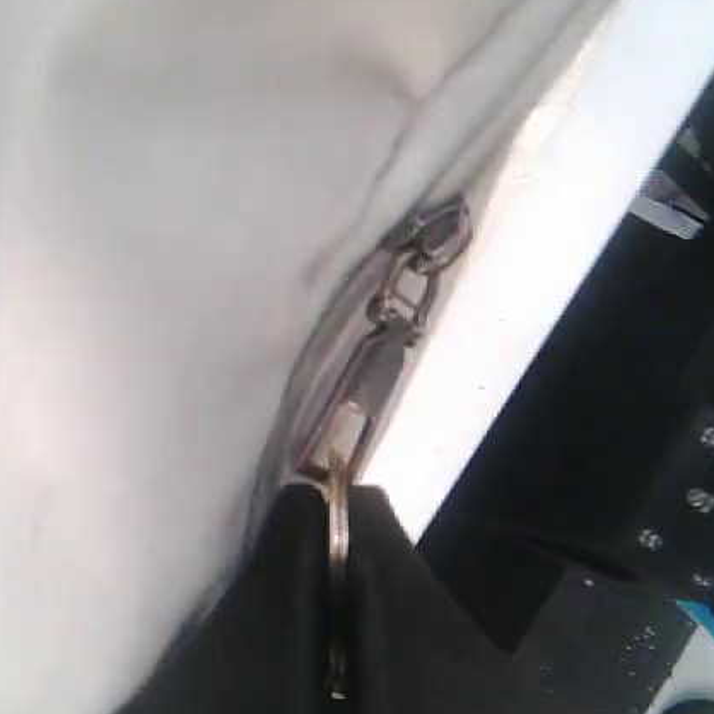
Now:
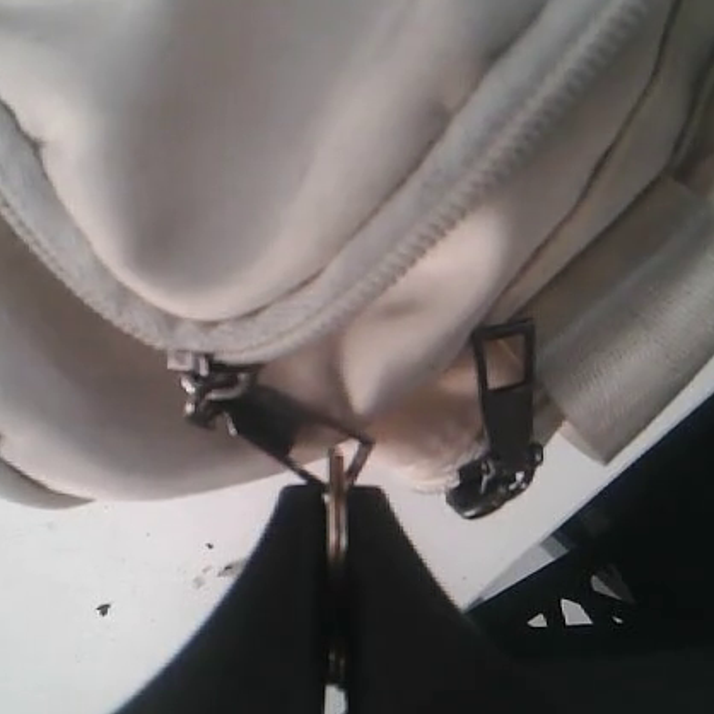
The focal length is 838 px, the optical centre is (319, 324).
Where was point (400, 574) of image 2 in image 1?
on the gripper
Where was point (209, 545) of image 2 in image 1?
out of view
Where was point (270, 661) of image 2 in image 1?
on the gripper
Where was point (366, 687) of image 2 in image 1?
on the gripper
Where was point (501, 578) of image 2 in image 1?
out of view
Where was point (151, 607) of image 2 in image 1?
out of view
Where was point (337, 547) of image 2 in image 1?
on the gripper
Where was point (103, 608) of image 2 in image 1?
out of view
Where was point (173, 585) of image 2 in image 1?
out of view
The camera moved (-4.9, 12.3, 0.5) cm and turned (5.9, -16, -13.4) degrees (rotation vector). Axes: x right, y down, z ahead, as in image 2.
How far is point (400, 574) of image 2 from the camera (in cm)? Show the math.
In image 1: it moves with the camera, so can't triangulate
Depth by eye ≈ 9.1 cm
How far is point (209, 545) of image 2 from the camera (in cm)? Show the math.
In image 1: out of view, so can't triangulate
Depth by eye ≈ 28.9 cm
